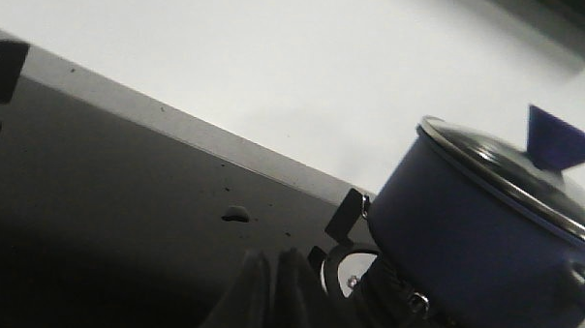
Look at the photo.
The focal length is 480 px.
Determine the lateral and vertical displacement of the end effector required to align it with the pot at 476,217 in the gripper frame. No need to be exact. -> Right 12 centimetres, down 7 centimetres.
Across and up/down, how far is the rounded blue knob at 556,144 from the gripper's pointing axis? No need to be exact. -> Right 19 centimetres, down 4 centimetres.
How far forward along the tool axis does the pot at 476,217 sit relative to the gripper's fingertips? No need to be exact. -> 15 centimetres.
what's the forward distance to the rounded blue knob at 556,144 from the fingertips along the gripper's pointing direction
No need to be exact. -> 20 centimetres.
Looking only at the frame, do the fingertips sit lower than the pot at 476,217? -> Yes.
